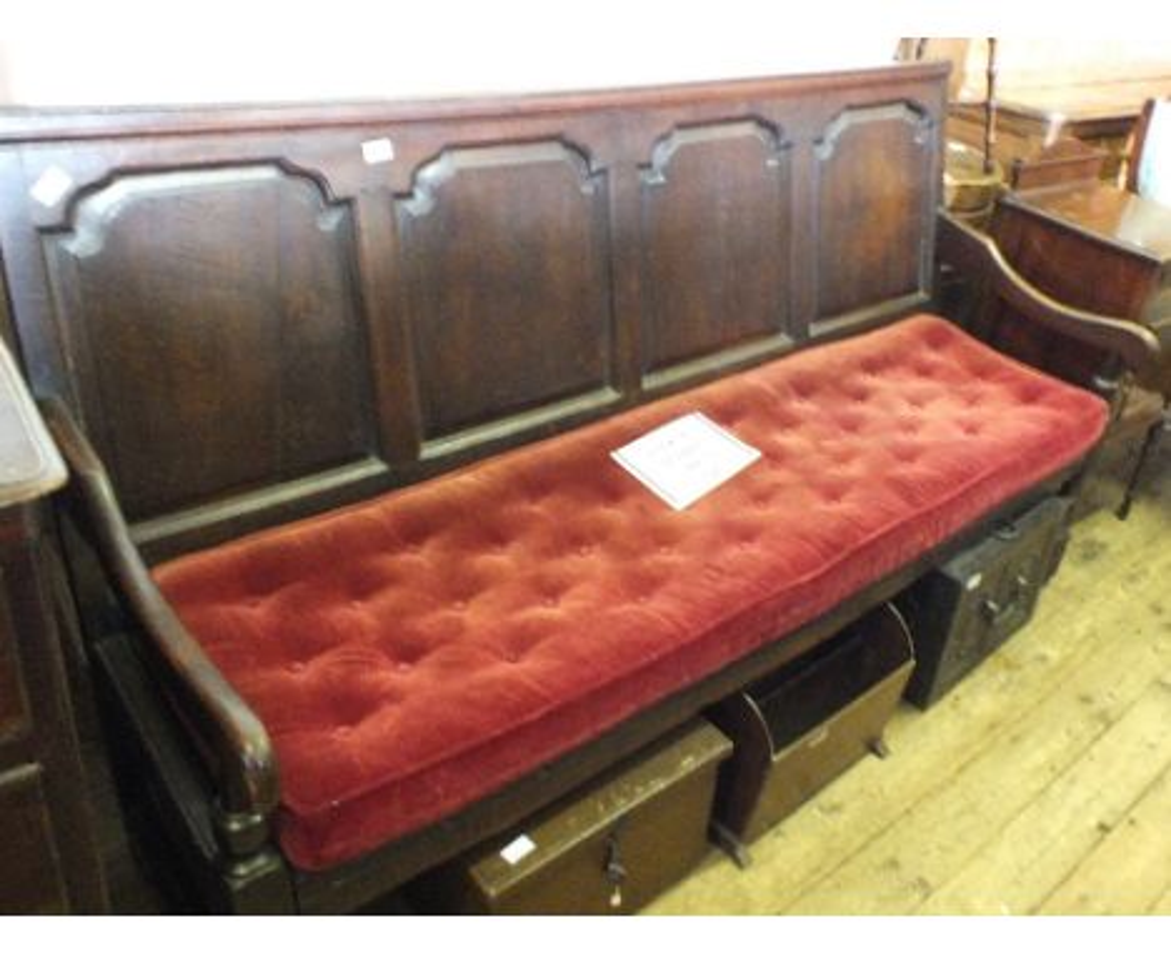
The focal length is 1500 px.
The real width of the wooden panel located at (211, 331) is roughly 0.39 m.
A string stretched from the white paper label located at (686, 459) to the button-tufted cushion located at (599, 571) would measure 0.35 m.
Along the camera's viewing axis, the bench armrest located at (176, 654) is 1.69 m out.
